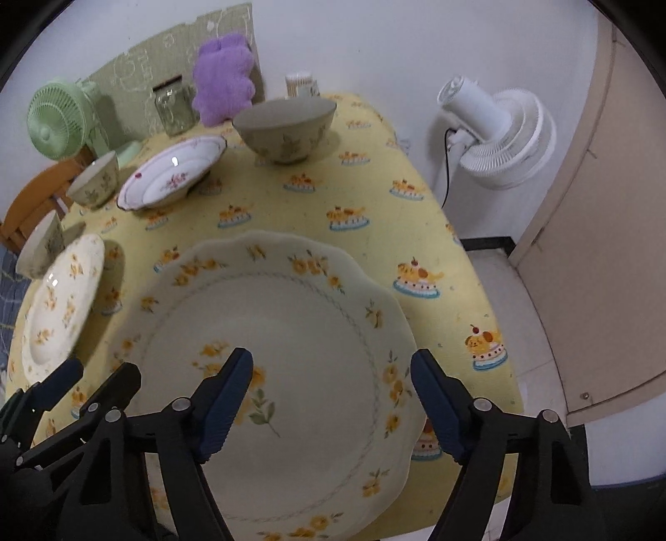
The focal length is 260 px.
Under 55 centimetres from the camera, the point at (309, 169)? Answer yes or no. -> Yes
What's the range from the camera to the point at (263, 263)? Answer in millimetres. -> Roughly 180 millimetres
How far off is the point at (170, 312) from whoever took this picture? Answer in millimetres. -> Roughly 167 millimetres
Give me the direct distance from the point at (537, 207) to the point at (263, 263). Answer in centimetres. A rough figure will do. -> Roughly 121 centimetres
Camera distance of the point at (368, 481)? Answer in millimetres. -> Roughly 100 millimetres
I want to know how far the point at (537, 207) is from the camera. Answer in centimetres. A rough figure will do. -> Roughly 83 centimetres
